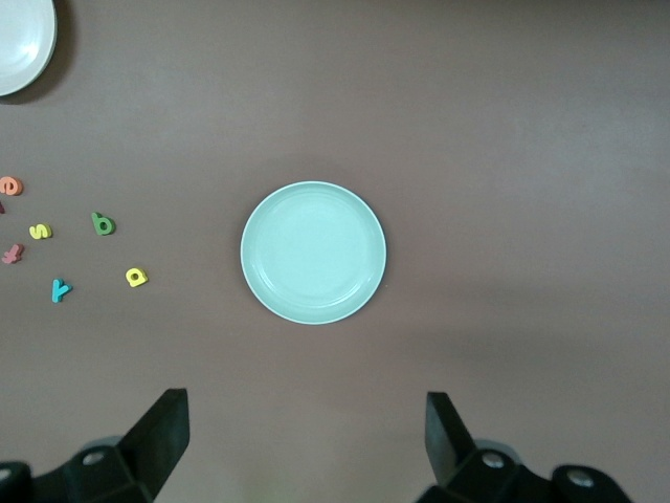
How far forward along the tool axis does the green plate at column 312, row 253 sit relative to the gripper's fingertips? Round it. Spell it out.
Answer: Forty-two centimetres.
